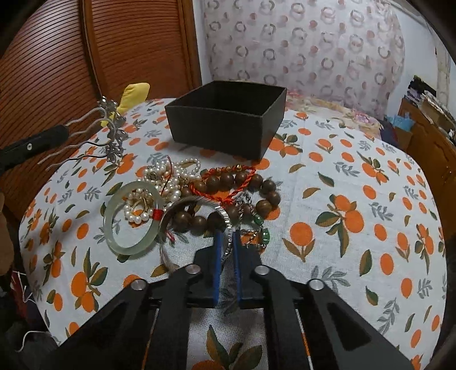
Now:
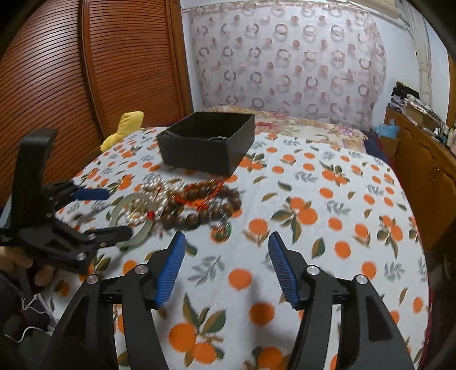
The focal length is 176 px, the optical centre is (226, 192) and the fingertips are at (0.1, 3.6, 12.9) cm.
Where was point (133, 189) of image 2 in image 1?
[135, 173]
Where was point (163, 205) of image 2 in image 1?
[175, 197]
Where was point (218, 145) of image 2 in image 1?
[249, 119]
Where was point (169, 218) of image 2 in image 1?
[184, 217]
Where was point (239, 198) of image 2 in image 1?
[277, 193]
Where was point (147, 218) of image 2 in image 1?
[153, 216]
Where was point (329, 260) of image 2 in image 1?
[375, 277]
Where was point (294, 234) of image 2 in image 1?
[341, 245]
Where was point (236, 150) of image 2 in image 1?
[268, 128]
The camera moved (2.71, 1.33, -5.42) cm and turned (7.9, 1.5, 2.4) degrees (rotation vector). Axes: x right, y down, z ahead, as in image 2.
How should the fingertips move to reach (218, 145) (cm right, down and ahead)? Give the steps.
Match in image 1: (249, 119)
Lens distortion: too large to triangulate
Estimated depth ~ 22.3 cm
Right of the camera ~ -1.1 cm
Down from the camera ~ -6.1 cm
From the fingertips = (right, down, depth) - fingertips = (-1.1, -6.1, 22.3) - (0.1, 3.6, 12.9) = (-1.2, -9.7, 9.4) cm
Would closing now pinch that exact spot? no
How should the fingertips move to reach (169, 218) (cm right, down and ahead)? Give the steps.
Match in image 1: (184, 217)
Lens distortion: small
Corrected for the turn = (184, 217) rotated by (-7.9, -1.5, -2.4) degrees = (179, 245)
Parallax in y = 245 - 218 = 27 px
Pixels from centre = 245 - 192 = 53 px
Depth = (focal length * move down - pixels from centre * move ahead) / parallax = (176 * 1.33 - 53 * (-5.42)) / 27 = (234.08 - (-287.26)) / 27 = 521.34 / 27 = 19.3 cm
Right of the camera ~ -6.6 cm
Down from the camera ~ 3.0 cm
From the fingertips = (right, down, depth) - fingertips = (-6.6, 3.0, 19.3) - (0.1, 3.6, 12.9) = (-6.7, -0.6, 6.4) cm
Would closing now pinch that exact spot? no
